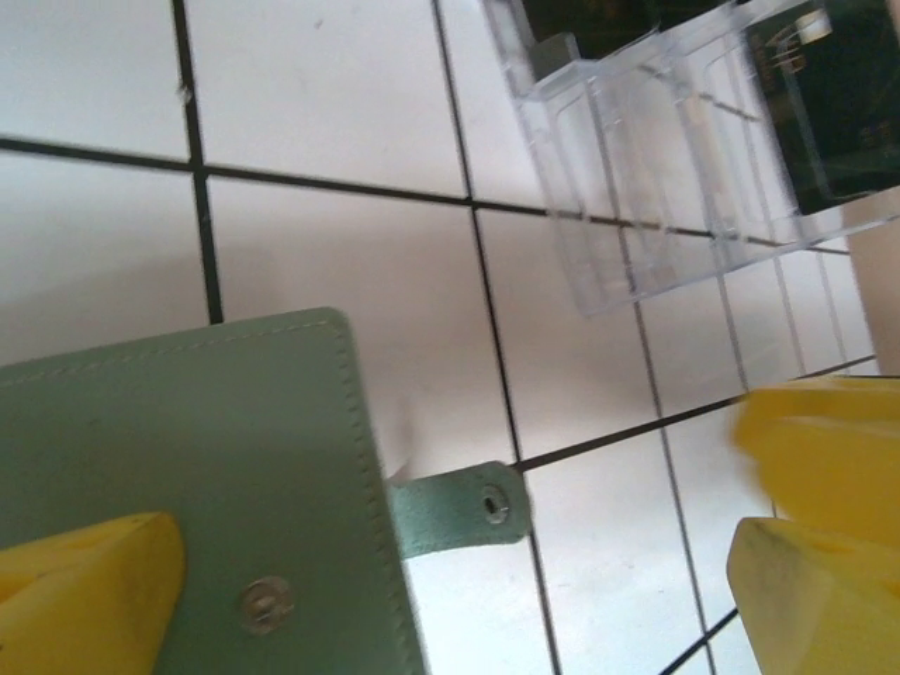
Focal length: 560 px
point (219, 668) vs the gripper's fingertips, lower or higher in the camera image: lower
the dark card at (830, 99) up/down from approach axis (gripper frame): 6 centimeters up
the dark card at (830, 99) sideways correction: 16 centimeters right
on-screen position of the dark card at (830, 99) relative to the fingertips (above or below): above
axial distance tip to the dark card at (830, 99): 18 centimeters
